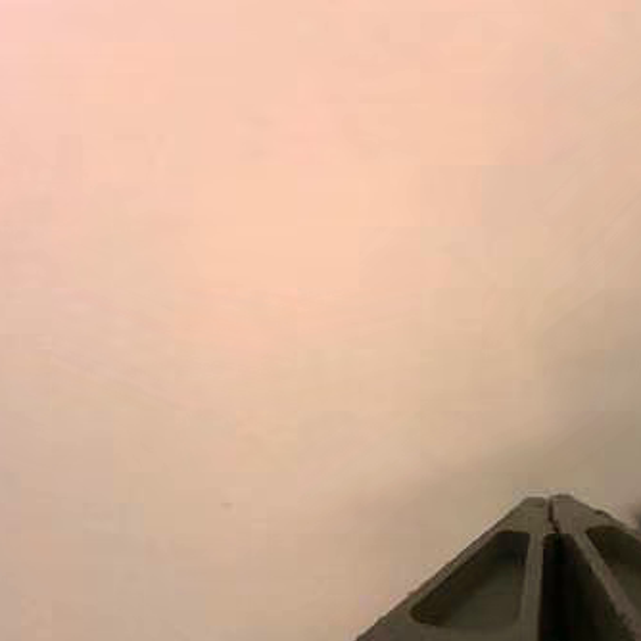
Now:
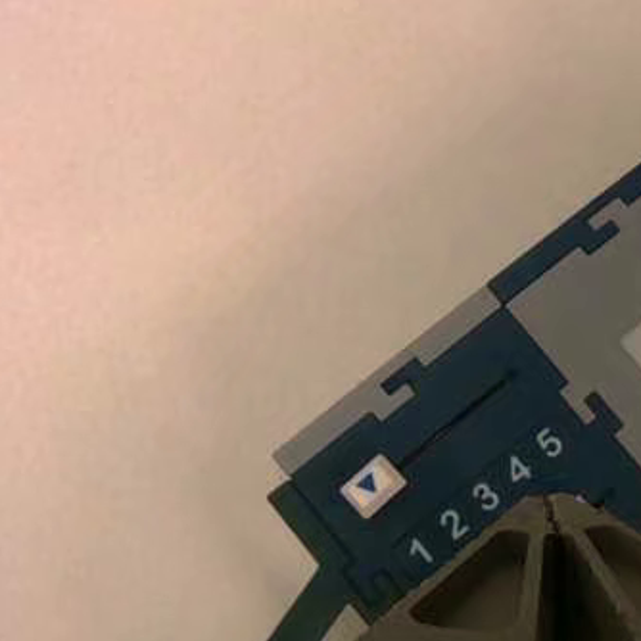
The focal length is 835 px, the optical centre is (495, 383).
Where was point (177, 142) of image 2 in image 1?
[608, 181]
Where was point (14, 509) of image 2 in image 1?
[354, 450]
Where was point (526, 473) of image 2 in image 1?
out of view
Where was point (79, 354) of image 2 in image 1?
[459, 334]
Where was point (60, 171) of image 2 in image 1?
[498, 169]
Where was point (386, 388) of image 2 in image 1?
out of view
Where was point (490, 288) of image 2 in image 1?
out of view
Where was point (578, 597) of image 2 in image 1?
on the gripper
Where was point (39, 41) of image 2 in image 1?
[518, 53]
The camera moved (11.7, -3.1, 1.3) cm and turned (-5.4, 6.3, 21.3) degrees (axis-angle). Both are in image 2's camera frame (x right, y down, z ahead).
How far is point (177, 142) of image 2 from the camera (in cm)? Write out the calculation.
Match in image 1: (608, 181)
Lens distortion: small
With the camera's turn undone = (608, 181) rotated by (5.4, -6.3, -21.3) degrees = (422, 87)
Disparity in x = 422 - 177 = 245 px
Pixels from centre = 422 - 495 = -73 px
Depth = (focal length × move right - pixels from centre × move ahead) / disparity = (835 × 11.7 - (-73) × 1.3) / 245 = (9769.5 - (-94.9)) / 245 = 9864.4 / 245 = 40.3 cm
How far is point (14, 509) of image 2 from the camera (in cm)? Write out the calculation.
Match in image 1: (354, 450)
Lens distortion: small
With the camera's turn undone = (354, 450) rotated by (5.4, -6.3, -21.3) degrees = (281, 438)
Disparity in x = 281 - 14 = 267 px
Pixels from centre = 281 - 495 = -214 px
Depth = (focal length × move right - pixels from centre × move ahead) / disparity = (835 × 11.7 - (-214) × 1.3) / 267 = (9769.5 - (-278.2)) / 267 = 10047.7 / 267 = 37.6 cm
